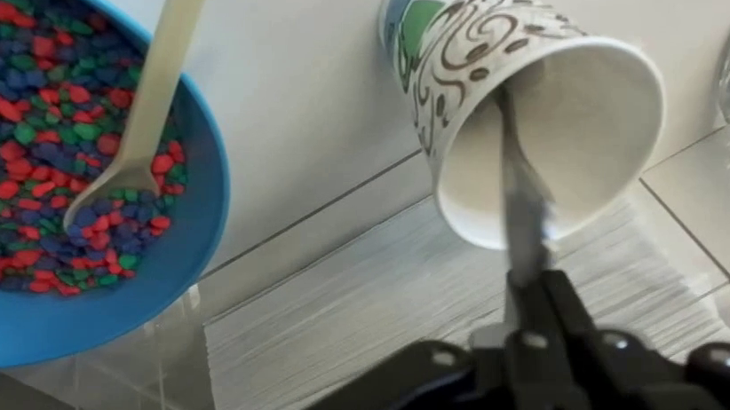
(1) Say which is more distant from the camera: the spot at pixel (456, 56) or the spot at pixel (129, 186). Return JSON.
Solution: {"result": "spot at pixel (129, 186)"}
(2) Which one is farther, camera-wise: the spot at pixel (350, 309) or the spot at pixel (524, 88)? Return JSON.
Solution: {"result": "spot at pixel (350, 309)"}
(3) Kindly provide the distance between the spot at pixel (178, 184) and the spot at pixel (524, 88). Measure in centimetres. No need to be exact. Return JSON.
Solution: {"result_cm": 15}
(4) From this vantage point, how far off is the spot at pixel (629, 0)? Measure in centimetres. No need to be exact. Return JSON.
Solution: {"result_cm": 33}
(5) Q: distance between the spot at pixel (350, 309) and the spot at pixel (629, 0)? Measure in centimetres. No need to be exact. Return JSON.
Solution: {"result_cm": 21}
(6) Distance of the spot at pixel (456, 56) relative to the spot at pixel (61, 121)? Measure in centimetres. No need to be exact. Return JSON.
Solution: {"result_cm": 15}
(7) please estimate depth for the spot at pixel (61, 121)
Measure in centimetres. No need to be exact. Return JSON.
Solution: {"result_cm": 25}
